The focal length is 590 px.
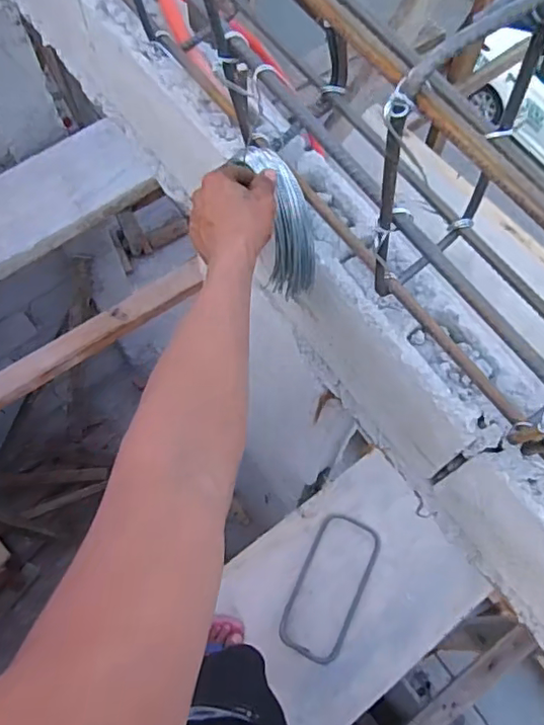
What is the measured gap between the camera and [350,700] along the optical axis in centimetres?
119.5

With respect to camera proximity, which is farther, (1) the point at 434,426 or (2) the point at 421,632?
(2) the point at 421,632

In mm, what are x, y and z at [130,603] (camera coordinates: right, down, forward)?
(-54, 92, 221)

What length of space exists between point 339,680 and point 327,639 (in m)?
0.082

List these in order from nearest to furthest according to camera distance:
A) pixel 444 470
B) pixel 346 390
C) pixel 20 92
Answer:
pixel 444 470 → pixel 346 390 → pixel 20 92

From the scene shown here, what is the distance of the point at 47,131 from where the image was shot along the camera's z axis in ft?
5.809

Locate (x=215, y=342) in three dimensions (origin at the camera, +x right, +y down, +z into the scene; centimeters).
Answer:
(-3.9, -1.3, 40.3)

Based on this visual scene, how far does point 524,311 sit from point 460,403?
107 millimetres

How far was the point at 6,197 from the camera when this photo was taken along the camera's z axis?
171.8cm

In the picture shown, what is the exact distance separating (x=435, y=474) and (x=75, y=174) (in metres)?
1.464

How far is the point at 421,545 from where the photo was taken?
4.299ft

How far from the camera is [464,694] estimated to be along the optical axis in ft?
4.075

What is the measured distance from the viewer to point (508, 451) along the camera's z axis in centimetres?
57.1

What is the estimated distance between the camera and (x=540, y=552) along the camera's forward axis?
57.6 cm

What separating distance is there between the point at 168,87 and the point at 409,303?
1.445 feet

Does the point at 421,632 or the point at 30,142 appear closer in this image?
the point at 421,632

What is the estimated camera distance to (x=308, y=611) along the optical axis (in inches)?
50.39

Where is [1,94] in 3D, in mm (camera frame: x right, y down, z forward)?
(-755, -747, 1645)

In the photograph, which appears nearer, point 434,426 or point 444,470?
point 434,426

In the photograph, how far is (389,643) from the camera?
123.5cm

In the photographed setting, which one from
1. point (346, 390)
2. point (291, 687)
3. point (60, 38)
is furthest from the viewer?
point (291, 687)

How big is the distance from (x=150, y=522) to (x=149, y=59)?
0.703 metres

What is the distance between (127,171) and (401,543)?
124.5cm
